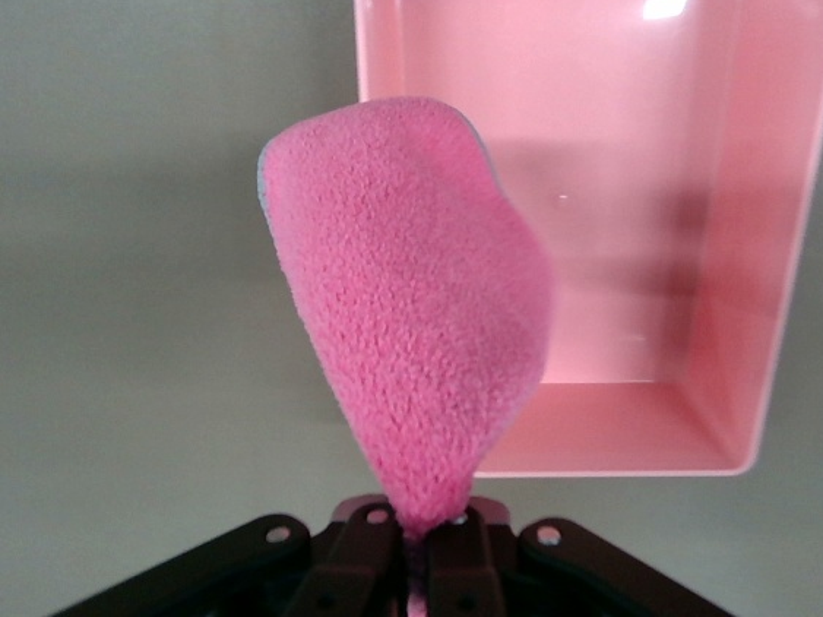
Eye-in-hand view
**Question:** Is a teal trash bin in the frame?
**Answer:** Nope

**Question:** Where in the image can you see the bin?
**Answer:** <790, 208>

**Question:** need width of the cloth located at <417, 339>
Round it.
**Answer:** 6cm

